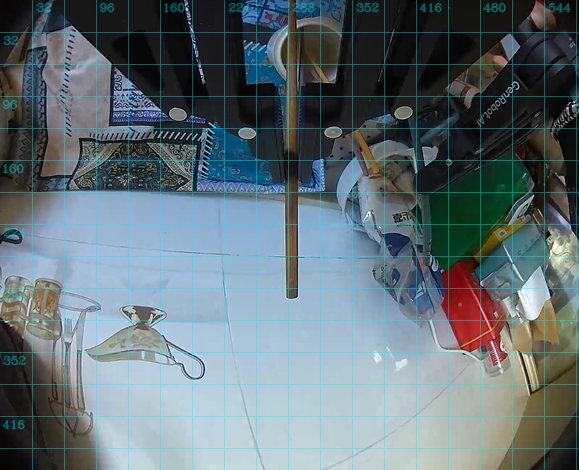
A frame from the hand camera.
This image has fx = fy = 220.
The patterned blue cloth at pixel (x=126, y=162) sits 288 mm from the camera.
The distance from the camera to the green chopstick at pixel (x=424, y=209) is 152 mm.
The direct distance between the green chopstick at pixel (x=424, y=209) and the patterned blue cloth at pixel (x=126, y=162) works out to 426 mm.
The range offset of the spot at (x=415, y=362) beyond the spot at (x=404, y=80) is 216 mm.
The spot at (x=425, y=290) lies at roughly 240 mm from the camera.
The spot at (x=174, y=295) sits 216 mm from the camera.
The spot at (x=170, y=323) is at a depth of 193 mm.
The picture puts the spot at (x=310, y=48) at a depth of 215 mm.
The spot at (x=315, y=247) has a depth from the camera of 359 mm.
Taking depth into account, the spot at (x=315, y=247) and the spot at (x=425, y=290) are 183 mm apart.
